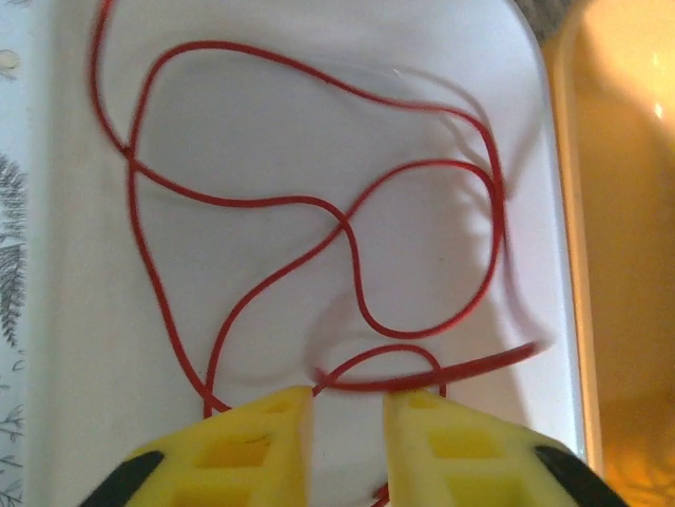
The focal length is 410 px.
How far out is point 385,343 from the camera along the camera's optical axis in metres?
0.189

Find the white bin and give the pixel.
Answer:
(63, 264)

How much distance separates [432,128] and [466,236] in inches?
2.22

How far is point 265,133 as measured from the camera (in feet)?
0.586

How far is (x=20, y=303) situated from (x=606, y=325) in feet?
0.929

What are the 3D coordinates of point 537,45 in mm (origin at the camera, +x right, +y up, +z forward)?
(73, 78, 152)

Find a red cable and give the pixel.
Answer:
[349,226]

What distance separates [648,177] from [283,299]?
9.52 inches

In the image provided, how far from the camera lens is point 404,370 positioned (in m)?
0.190

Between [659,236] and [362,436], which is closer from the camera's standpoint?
[362,436]

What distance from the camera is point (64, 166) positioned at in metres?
0.110

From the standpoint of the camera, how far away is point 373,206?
19.3 cm

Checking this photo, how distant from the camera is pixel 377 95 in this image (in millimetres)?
198

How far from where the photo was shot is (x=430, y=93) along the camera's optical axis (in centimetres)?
20.0

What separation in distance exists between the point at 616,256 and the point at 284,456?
0.250m

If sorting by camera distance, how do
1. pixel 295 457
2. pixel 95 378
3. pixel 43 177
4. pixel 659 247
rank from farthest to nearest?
pixel 659 247 → pixel 95 378 → pixel 43 177 → pixel 295 457

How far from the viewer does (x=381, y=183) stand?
7.62 inches

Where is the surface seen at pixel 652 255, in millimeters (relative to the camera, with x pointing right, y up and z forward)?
(192, -1, 250)

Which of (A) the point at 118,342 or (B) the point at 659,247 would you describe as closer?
(A) the point at 118,342
